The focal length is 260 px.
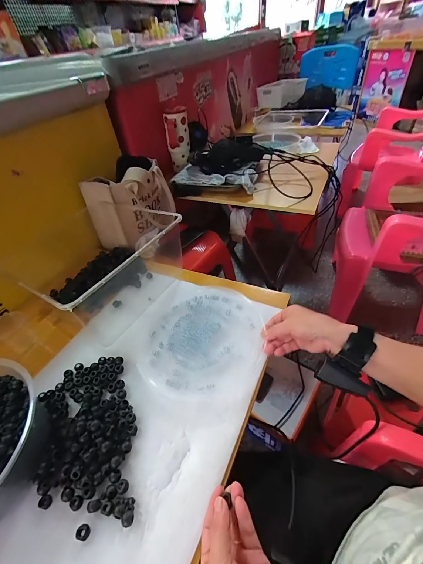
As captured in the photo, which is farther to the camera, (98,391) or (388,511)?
(98,391)

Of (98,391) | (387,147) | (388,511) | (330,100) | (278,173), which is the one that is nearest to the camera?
(388,511)

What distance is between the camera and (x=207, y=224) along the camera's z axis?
1.371m

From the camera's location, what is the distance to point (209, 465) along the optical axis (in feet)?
1.251

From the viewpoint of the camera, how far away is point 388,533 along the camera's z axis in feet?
0.984

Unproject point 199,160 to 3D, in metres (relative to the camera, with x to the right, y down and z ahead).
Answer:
(-0.043, -0.431, 0.931)

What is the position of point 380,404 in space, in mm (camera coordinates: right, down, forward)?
(399, 289, 616)

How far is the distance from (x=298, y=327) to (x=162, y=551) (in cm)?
35.3

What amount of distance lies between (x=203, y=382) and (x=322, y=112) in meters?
1.429

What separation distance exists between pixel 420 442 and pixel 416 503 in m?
0.079

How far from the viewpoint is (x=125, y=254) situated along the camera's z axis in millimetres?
775

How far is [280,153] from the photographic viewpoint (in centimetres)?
93.0

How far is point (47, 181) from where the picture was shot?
0.843 m

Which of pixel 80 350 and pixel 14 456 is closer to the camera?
pixel 14 456

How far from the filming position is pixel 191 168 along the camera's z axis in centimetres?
100.6

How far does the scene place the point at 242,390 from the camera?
17.22 inches

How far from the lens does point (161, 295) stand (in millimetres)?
636

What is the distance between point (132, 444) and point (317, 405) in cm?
65.5

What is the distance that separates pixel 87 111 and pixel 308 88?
135.7 cm

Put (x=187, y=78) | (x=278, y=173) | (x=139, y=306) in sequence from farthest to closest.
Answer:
(x=187, y=78) > (x=278, y=173) > (x=139, y=306)

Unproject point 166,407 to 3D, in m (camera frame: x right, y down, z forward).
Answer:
(-0.076, 0.212, 0.440)

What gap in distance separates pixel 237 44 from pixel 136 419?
69.46 inches

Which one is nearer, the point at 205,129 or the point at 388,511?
the point at 388,511
